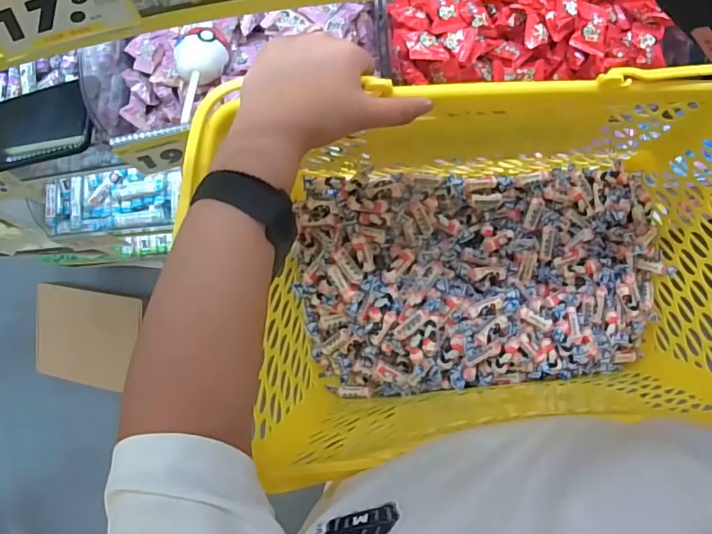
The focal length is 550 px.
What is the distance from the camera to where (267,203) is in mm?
340

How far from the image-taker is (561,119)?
42.2 cm

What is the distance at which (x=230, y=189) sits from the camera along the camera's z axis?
1.106 ft

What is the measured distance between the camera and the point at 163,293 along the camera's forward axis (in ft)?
1.007

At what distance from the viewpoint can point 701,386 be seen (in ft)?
1.475

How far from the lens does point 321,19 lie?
436 millimetres

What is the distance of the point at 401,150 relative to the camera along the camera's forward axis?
481mm

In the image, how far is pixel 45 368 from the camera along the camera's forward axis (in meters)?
1.432
